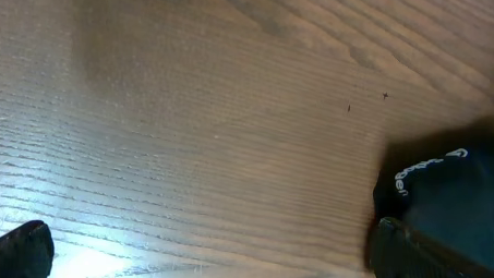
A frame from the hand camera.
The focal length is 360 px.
(1) Along the gripper's pointing direction, how far is the fingertip plane from the black fabric at (476, 195) (millimeters)? A rough figure will do. Don't use digits.
Solution: one hundred sixty millimetres
(2) left or right of the gripper, the black fabric at (476, 195)?
Solution: right
